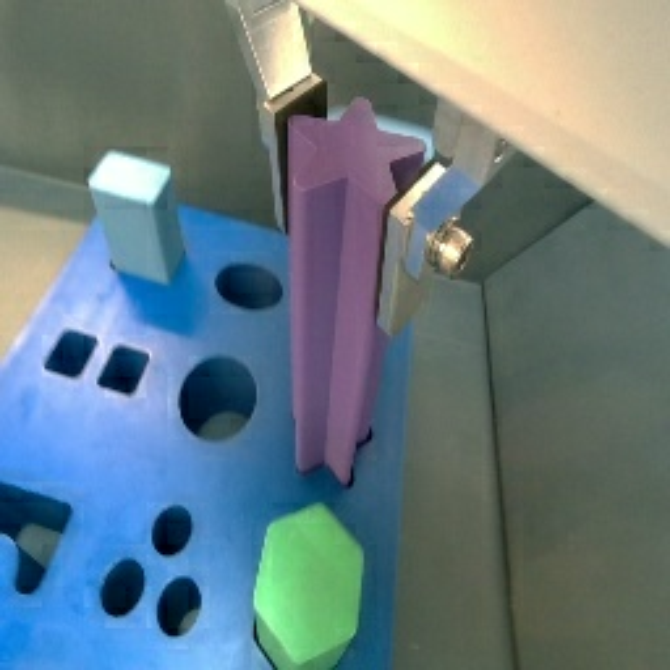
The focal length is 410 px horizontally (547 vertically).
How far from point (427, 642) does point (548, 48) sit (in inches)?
9.17

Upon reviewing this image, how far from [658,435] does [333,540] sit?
0.191 meters

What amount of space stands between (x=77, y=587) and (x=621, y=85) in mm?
224

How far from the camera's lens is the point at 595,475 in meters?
0.234

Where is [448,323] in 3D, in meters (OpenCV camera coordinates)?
(0.102, -0.007, 0.344)

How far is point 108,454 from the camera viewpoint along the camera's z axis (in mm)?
208

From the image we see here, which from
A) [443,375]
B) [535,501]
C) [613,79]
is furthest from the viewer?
[443,375]

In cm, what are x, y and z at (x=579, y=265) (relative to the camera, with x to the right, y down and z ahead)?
(18.6, -3.8, 29.9)

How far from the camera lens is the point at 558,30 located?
6.2 centimetres

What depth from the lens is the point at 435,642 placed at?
0.228m

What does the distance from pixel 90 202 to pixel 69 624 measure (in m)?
0.288

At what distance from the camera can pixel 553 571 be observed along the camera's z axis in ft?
0.752

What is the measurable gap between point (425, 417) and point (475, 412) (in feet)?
0.130

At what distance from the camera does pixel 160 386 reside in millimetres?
230

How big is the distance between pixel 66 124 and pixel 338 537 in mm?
367

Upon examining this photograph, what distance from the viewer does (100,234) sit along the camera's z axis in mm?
279

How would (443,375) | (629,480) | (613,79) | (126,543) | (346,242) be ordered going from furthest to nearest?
(443,375) > (629,480) > (126,543) > (346,242) > (613,79)

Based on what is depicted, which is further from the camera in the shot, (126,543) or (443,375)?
(443,375)

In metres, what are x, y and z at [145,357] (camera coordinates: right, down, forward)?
(-0.108, 0.010, 0.241)

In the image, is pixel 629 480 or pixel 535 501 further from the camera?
pixel 535 501

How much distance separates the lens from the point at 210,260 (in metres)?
0.280

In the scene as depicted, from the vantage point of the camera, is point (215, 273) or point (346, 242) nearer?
point (346, 242)

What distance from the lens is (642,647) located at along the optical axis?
0.624 feet
